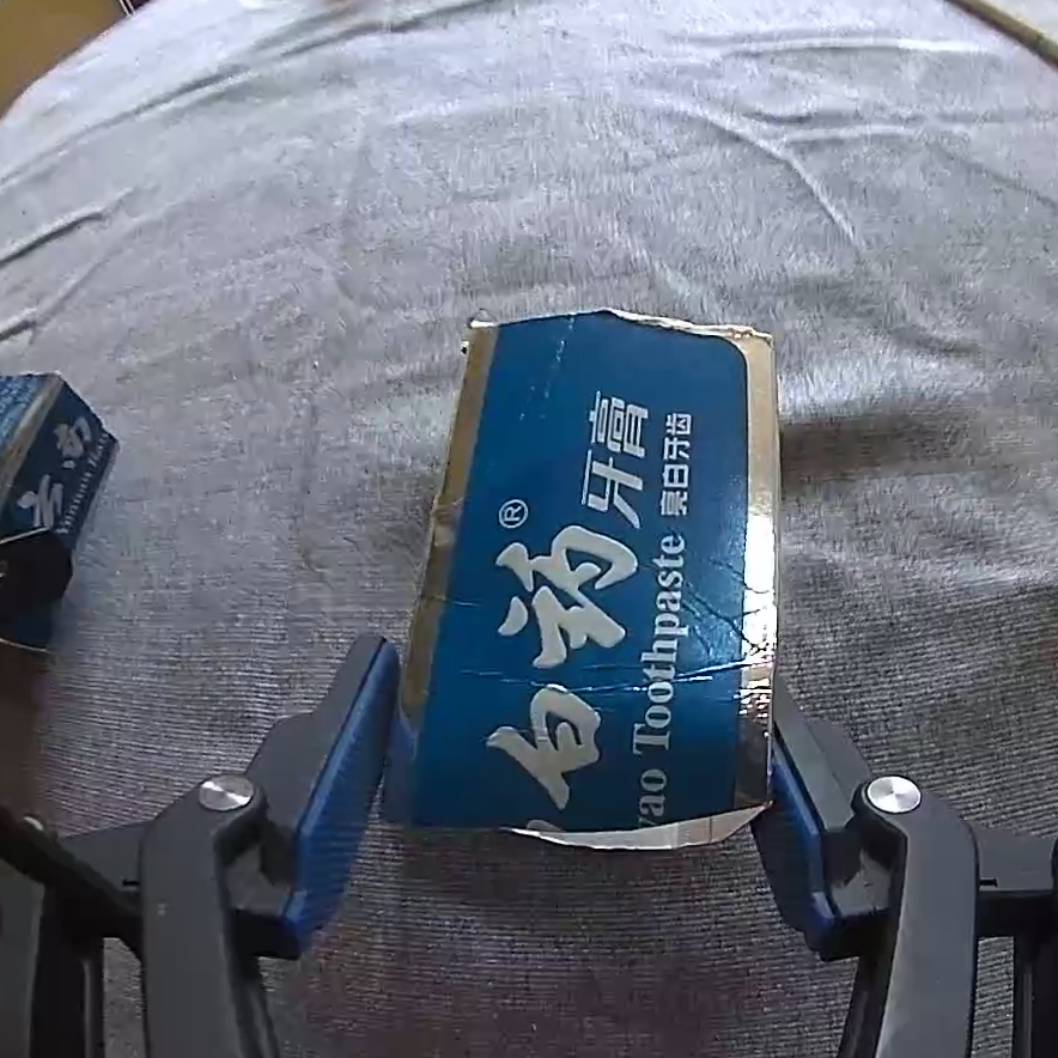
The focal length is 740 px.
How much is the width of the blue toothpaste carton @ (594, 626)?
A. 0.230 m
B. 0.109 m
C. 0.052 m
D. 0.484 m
C. 0.052 m
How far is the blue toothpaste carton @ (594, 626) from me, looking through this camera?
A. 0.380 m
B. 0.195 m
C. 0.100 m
C. 0.100 m
